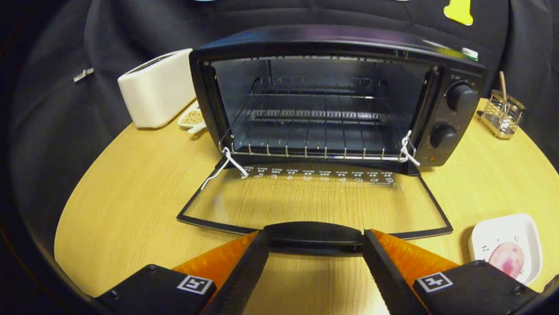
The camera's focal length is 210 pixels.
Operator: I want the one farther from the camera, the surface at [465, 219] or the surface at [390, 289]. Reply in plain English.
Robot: Of the surface at [465, 219] and the surface at [390, 289], the one farther from the camera is the surface at [465, 219].
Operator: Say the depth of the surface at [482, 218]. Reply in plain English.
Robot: From where the picture was taken, the surface at [482, 218] is about 17.2 centimetres away.
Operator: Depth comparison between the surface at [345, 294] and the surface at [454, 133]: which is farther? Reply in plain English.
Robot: Of the surface at [345, 294] and the surface at [454, 133], the more distant from the viewpoint is the surface at [454, 133].
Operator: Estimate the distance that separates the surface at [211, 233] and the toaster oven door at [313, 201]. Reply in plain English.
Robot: The toaster oven door at [313, 201] lies at a distance from the surface at [211, 233] of about 13.4 centimetres.
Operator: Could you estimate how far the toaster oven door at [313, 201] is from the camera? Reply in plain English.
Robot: The depth of the toaster oven door at [313, 201] is 24.8 centimetres.
